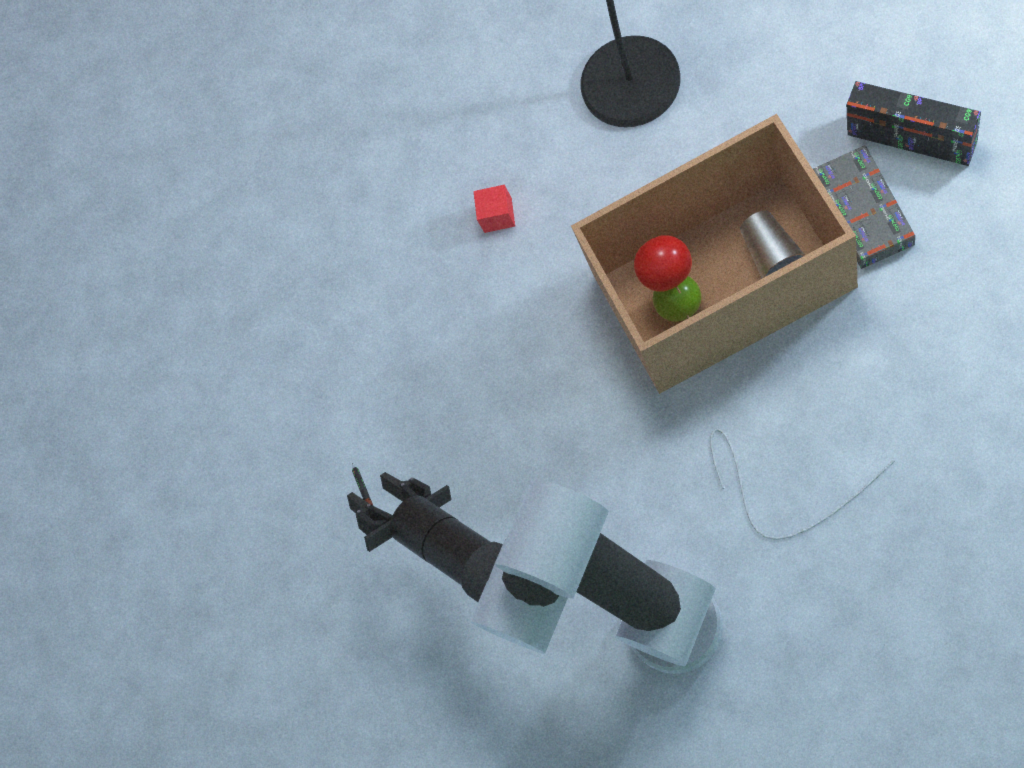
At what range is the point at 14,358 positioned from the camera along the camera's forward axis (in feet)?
7.537

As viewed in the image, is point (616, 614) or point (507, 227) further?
point (507, 227)

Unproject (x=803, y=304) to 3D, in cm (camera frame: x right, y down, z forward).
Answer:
(38.3, -10.4, 200.0)

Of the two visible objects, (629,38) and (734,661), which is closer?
(734,661)

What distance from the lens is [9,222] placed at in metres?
2.379

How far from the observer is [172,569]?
2128 mm

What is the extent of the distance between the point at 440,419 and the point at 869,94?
2.376 feet

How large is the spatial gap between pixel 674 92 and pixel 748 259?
10.95 inches

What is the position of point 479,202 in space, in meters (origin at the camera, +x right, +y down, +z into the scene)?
(-0.046, -0.256, 2.151)

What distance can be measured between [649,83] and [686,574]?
75.1cm

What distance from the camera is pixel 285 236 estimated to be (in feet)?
7.410

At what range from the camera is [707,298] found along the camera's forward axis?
6.805 ft

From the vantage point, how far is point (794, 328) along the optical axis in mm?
2036

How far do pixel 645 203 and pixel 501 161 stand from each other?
31.0cm

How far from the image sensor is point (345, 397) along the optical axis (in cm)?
215.3

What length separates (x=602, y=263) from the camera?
208.4 cm

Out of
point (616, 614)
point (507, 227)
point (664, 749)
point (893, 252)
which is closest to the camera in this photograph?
point (616, 614)

